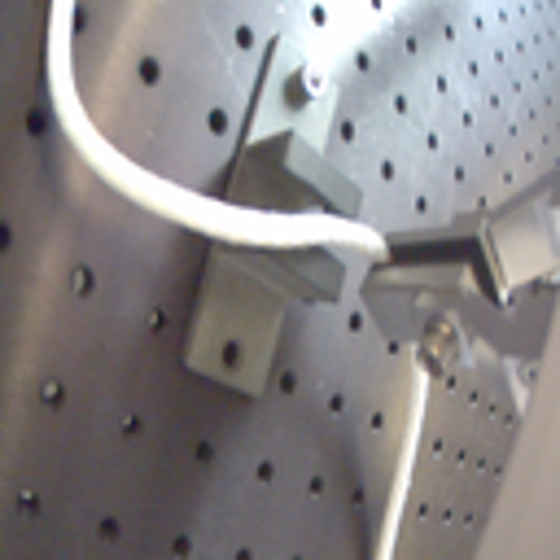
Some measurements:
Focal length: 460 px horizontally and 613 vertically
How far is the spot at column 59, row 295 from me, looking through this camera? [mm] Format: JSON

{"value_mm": 112}

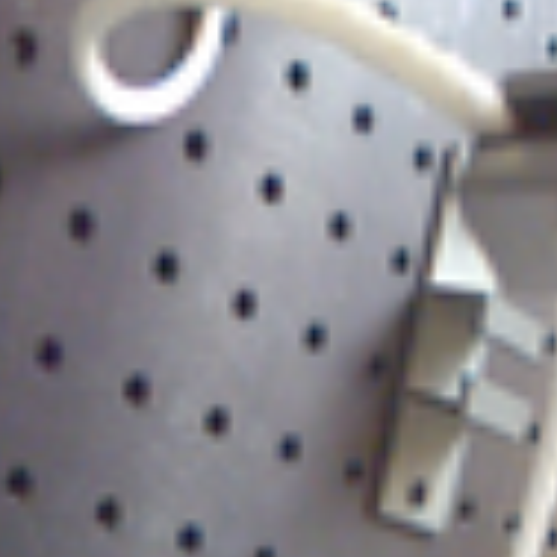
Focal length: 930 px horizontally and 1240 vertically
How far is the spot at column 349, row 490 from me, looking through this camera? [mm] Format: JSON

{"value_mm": 270}

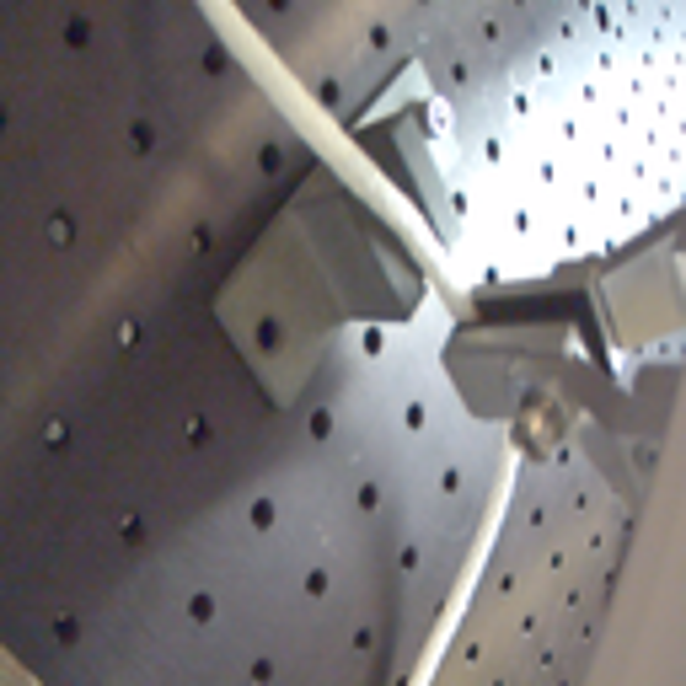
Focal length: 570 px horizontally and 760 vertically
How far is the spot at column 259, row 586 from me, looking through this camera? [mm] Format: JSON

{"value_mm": 145}

